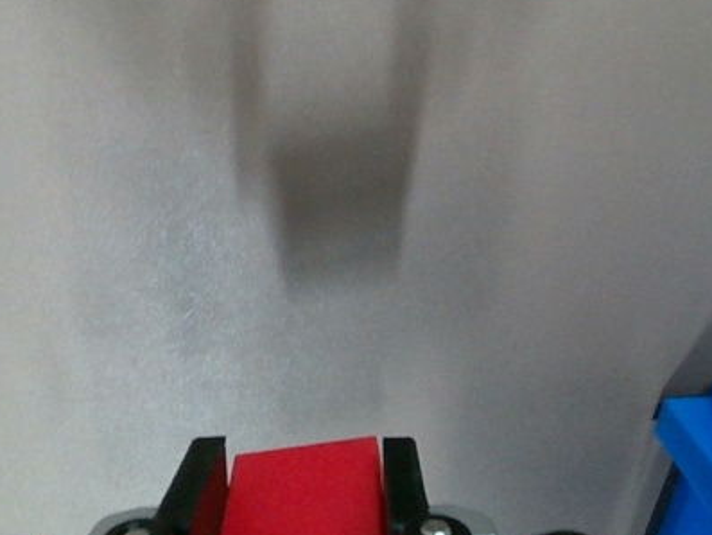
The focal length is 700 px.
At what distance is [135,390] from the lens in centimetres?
23.5

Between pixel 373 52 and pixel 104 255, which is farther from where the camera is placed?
pixel 104 255

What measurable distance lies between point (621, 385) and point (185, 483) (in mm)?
180

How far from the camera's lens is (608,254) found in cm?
23.0

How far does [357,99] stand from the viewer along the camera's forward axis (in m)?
0.19

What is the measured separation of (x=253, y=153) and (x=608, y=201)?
11.2 cm

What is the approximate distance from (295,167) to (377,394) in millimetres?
91

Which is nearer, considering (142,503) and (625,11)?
(625,11)

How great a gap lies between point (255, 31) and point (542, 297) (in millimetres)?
128

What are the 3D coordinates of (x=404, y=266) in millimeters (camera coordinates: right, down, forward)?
(15, -1, 223)

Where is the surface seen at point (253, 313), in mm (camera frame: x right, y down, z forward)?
(-33, 14, 225)

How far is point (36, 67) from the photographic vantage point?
17.7cm

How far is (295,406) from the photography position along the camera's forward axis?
0.25 m

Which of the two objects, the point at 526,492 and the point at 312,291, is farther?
the point at 526,492

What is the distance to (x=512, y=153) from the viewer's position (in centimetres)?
20.7

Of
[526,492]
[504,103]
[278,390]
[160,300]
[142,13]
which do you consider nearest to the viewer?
[142,13]

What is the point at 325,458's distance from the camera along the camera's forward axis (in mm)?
162

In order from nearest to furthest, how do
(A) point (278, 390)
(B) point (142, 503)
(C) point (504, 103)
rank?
1. (C) point (504, 103)
2. (A) point (278, 390)
3. (B) point (142, 503)

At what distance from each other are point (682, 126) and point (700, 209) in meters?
0.03

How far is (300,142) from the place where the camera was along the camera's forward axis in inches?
7.75

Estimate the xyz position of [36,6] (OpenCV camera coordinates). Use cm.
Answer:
(-8.1, -6.6, 16.9)

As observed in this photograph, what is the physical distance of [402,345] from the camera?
239 millimetres
